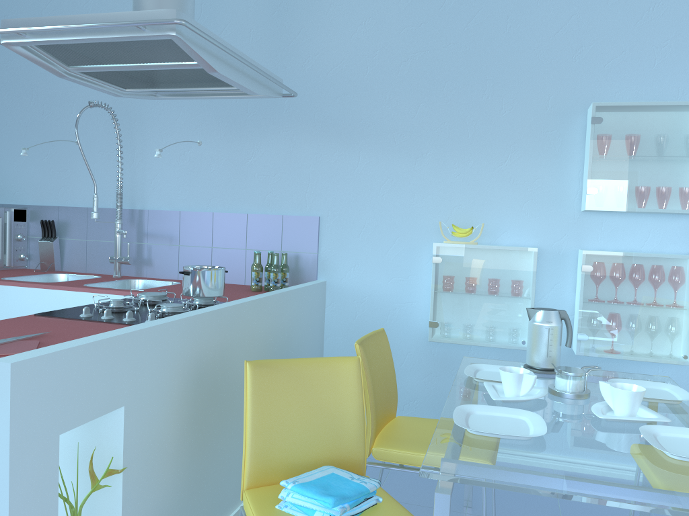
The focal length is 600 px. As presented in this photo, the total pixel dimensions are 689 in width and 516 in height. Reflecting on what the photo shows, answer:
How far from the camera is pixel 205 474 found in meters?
1.87

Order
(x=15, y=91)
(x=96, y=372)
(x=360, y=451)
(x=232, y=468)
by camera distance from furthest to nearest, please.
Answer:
1. (x=15, y=91)
2. (x=232, y=468)
3. (x=360, y=451)
4. (x=96, y=372)

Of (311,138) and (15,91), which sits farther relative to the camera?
(15,91)

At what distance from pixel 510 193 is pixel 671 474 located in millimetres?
1674

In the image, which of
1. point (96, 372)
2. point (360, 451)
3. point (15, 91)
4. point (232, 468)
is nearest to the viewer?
point (96, 372)

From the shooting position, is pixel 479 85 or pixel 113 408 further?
pixel 479 85

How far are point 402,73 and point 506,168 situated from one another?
672 millimetres

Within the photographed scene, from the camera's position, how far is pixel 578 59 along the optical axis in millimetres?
2646

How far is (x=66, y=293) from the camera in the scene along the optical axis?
8.89 feet

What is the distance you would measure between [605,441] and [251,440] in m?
0.89

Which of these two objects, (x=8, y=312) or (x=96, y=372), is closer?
(x=96, y=372)

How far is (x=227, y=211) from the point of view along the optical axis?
3136 mm

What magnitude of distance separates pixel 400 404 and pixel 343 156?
1.25m

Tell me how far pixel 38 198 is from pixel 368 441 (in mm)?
2573

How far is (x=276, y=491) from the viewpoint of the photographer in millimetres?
1573

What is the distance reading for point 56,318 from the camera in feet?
6.17

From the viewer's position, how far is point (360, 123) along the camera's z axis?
9.59ft

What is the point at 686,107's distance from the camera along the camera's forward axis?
240 cm

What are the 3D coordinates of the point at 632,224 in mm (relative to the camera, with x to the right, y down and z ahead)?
(1261, -146, 2616)

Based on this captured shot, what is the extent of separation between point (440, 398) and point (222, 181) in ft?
5.13

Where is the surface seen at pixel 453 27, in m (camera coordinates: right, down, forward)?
(0.51, -1.08, 2.79)

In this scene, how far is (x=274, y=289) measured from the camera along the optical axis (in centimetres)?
280

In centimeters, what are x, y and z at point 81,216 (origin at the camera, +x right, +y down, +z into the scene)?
(-148, -23, 336)
